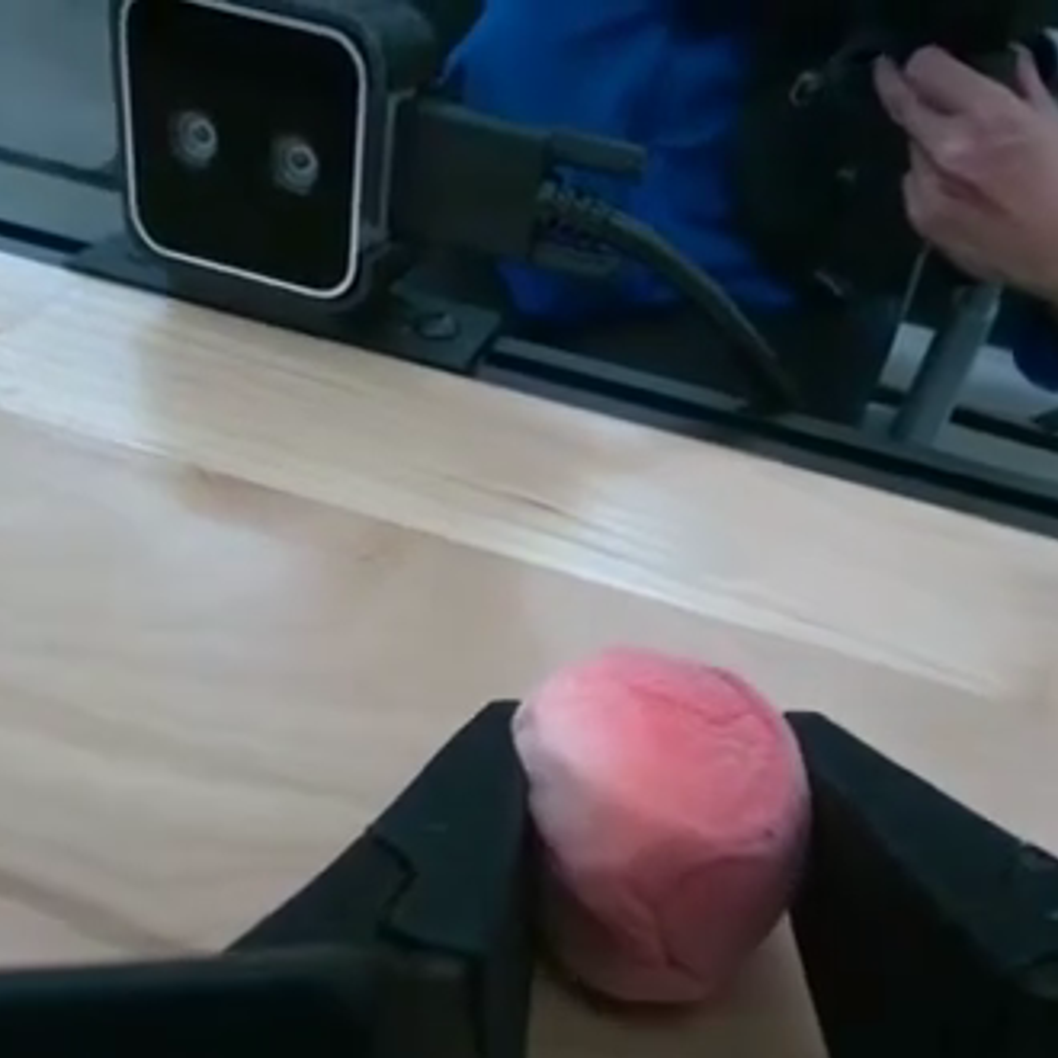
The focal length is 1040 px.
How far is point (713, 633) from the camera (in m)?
0.142
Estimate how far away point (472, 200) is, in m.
0.174
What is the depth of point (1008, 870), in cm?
6.9
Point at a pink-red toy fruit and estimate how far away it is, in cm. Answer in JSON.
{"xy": [662, 815], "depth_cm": 8.4}
